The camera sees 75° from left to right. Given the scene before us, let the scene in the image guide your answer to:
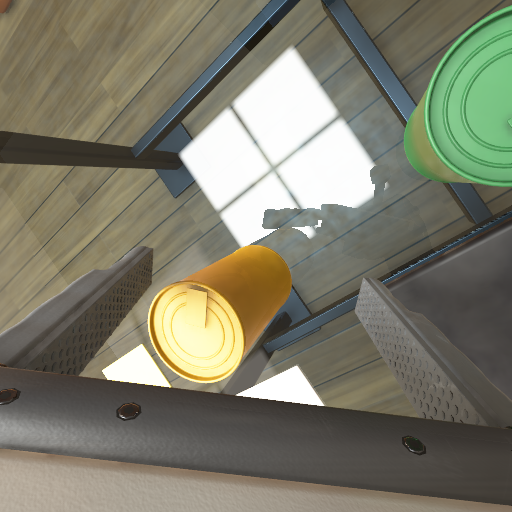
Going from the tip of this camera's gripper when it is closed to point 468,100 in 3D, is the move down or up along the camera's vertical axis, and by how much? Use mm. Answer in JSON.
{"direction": "up", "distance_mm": 80}

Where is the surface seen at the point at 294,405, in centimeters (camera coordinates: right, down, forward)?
(0.9, 3.4, 7.5)

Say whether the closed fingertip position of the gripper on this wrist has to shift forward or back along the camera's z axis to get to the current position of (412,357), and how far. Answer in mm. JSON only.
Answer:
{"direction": "back", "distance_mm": 69}

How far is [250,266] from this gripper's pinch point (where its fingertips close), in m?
0.044

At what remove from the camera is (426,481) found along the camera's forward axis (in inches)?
2.41

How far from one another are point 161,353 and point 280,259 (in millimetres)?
131

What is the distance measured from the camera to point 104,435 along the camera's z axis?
0.061 metres

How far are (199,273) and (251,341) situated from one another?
0.183 ft

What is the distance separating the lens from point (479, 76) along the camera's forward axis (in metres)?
0.136

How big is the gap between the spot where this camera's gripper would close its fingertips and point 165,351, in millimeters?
79

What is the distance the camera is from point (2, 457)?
0.175 feet

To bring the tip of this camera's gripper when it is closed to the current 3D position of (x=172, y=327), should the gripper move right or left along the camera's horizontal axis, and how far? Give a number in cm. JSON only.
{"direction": "left", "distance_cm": 5.5}

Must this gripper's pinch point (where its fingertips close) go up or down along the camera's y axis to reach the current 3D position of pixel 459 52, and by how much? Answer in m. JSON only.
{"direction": "up", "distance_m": 0.098}

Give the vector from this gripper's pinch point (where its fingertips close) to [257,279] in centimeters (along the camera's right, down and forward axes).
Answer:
(0.0, 0.2, 3.4)

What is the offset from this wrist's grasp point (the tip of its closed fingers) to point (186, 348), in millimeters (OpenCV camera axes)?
(-46, 45, 8)

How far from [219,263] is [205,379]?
0.081 m

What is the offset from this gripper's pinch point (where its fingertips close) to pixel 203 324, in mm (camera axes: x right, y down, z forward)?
(-33, 27, -3)

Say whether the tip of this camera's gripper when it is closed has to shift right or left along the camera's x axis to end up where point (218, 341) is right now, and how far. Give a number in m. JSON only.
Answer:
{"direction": "left", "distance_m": 0.024}

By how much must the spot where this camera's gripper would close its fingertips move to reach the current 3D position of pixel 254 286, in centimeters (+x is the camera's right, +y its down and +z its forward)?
(-0.2, 0.6, 2.4)

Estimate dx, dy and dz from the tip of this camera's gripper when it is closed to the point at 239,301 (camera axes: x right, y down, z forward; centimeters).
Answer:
(-1.1, 1.3, -0.2)
